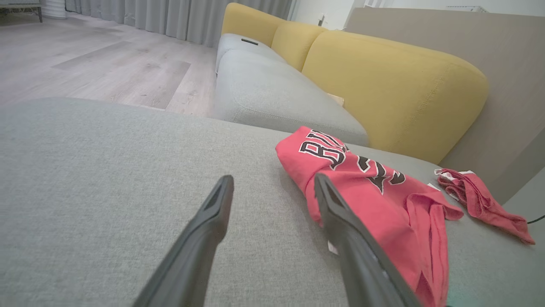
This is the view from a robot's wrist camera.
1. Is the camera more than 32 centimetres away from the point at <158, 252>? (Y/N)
N
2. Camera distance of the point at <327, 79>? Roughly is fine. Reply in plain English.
124 centimetres, roughly.
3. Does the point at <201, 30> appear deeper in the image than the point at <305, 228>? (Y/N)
Y
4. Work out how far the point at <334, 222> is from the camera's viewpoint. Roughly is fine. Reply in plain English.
Looks like 8 centimetres.
